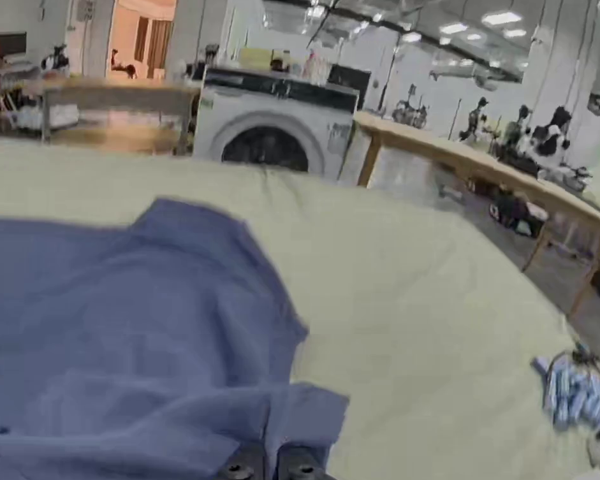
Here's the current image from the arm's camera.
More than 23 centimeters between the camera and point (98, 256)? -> yes
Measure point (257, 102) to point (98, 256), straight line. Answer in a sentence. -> That's roughly 104.9 centimeters.
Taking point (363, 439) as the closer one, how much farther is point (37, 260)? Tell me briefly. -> 9.7 centimeters, approximately.
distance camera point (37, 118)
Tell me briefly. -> 301.0 centimeters or so.
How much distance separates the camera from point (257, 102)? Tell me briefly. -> 130.9 centimeters from the camera.
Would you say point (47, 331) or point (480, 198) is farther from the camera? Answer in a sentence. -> Point (480, 198) is deeper.
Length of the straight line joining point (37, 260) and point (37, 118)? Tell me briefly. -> Around 377.9 centimeters, point to point.
